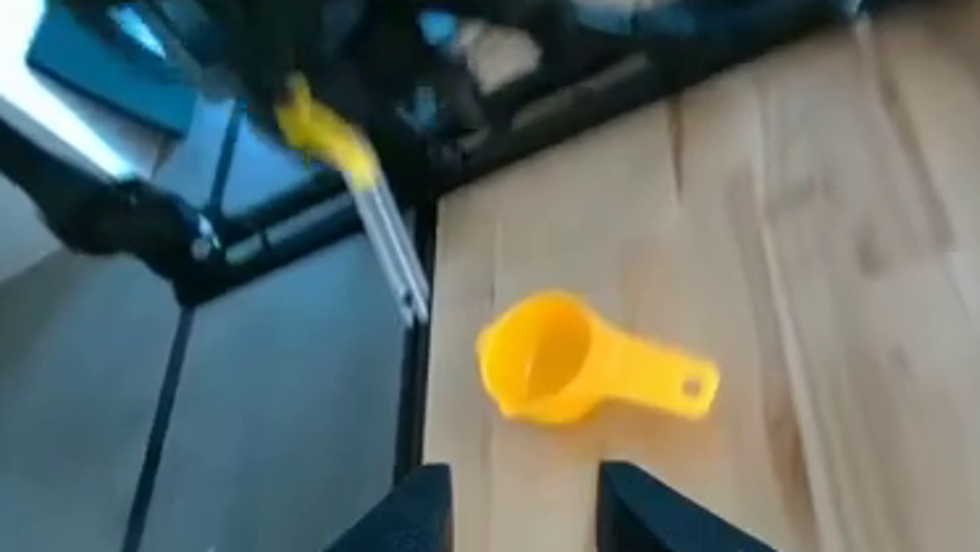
TCP lateral offset to the yellow cup: right by 50 mm
the yellow cup camera depth: 494 mm
